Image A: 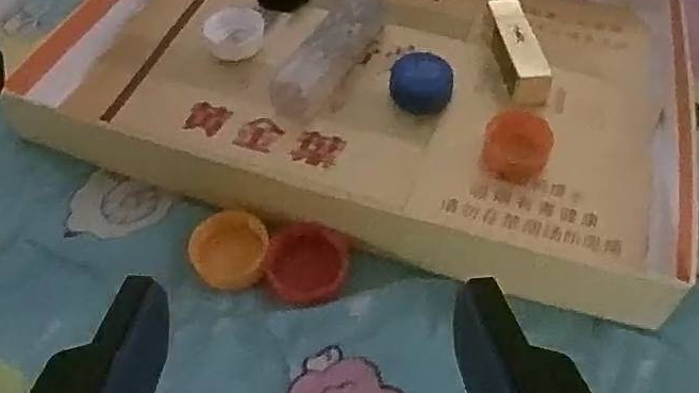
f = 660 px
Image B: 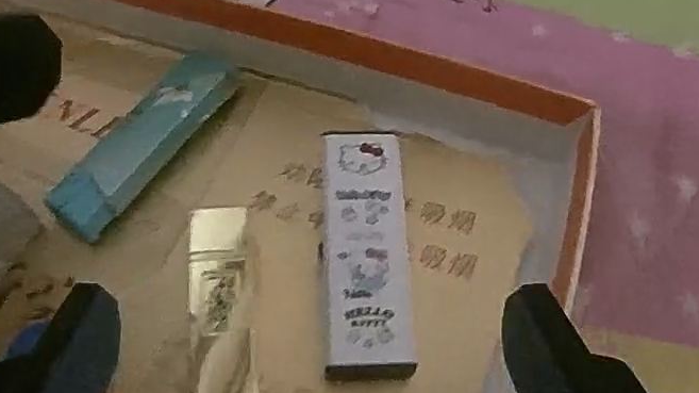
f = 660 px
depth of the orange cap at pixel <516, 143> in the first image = 28 centimetres.
